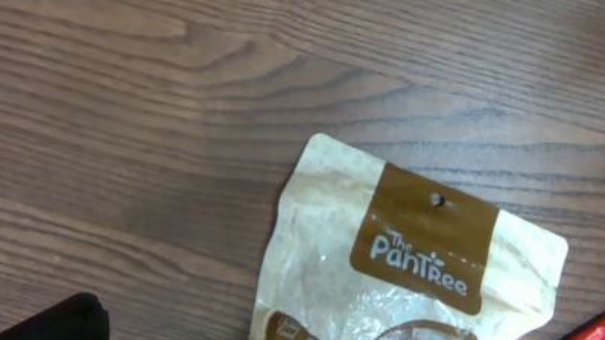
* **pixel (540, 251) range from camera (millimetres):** 264
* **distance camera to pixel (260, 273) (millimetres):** 276
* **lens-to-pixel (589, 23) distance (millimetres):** 269
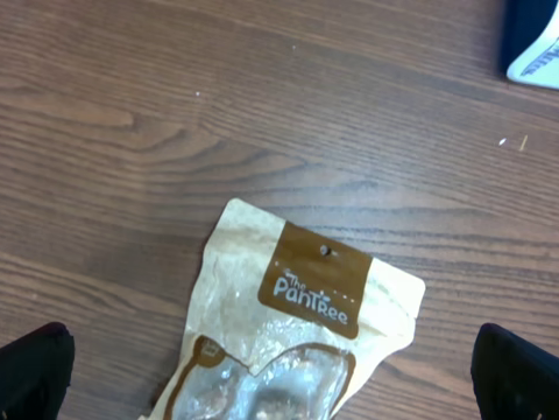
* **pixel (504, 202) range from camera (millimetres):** 294
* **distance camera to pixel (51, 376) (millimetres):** 83
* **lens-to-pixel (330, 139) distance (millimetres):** 289
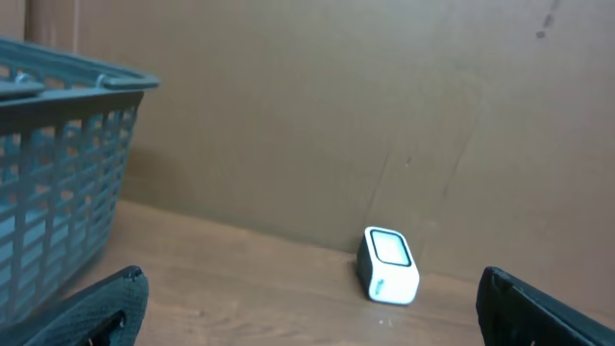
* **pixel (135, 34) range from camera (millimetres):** 588
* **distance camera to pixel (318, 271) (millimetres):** 591
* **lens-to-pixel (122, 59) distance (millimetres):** 603
